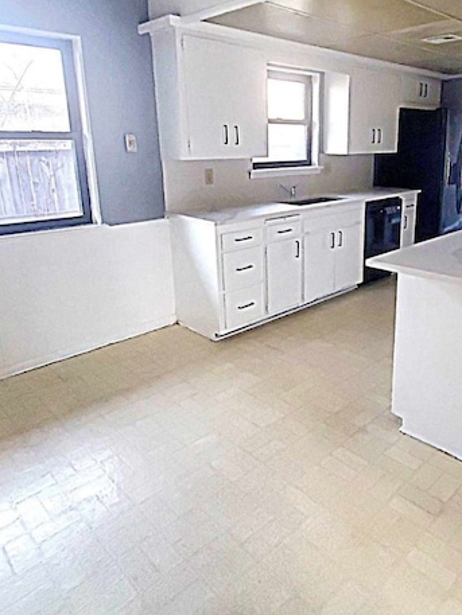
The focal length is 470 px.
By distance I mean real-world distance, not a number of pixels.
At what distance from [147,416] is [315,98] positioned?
3.26 meters

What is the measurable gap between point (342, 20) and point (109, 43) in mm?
1582

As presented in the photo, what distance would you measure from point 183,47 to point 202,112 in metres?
0.44

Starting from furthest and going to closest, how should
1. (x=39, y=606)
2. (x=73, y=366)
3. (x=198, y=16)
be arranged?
(x=73, y=366), (x=198, y=16), (x=39, y=606)

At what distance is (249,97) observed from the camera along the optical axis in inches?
137

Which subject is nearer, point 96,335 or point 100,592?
point 100,592

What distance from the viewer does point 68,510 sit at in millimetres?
2149

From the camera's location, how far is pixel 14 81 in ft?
9.80

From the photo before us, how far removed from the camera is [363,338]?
3.43 meters

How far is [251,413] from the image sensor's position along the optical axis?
2.63 meters

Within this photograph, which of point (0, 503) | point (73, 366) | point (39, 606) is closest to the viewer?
point (39, 606)

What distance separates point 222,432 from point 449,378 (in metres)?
1.16

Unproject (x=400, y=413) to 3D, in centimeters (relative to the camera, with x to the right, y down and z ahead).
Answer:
(88, 53, 234)

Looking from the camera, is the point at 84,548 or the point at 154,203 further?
the point at 154,203

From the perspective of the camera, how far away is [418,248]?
2.24m

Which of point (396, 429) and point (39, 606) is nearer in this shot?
point (39, 606)

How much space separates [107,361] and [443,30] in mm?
3337

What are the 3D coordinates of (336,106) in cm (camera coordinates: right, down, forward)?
(102, -195, 420)

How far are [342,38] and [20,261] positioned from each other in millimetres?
2796

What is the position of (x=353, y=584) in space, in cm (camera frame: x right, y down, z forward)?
(43, 92, 165)

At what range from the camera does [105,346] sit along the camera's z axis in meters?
3.63

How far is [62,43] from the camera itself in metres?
3.07

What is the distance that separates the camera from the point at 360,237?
427 cm
